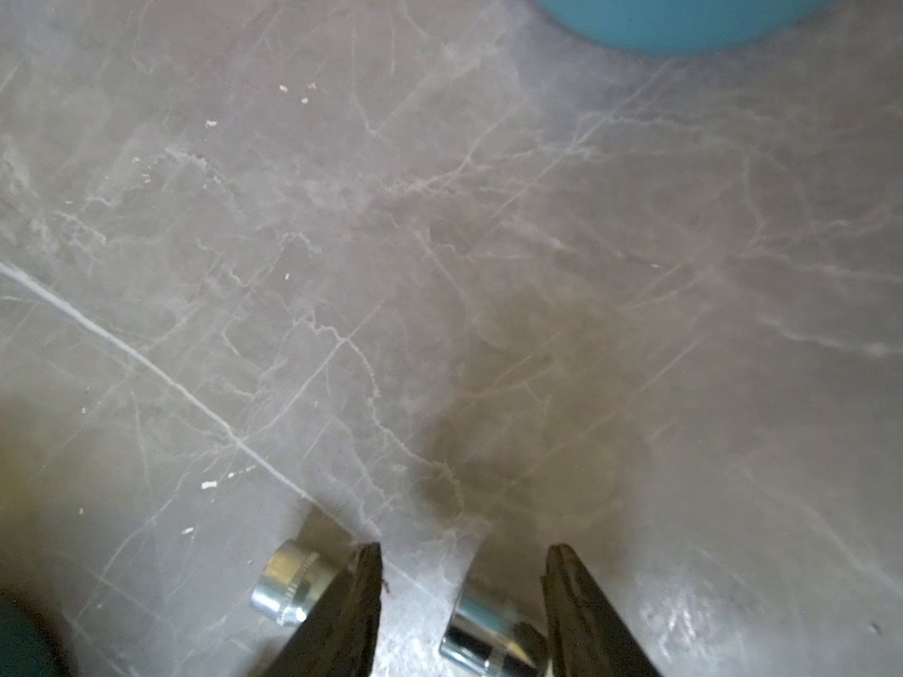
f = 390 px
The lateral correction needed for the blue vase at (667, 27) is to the right.
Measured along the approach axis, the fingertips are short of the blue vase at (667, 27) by 0.05m.
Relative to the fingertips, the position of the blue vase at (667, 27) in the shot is higher.
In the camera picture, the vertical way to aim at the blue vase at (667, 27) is up.
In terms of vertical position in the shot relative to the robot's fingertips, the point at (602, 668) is further down.
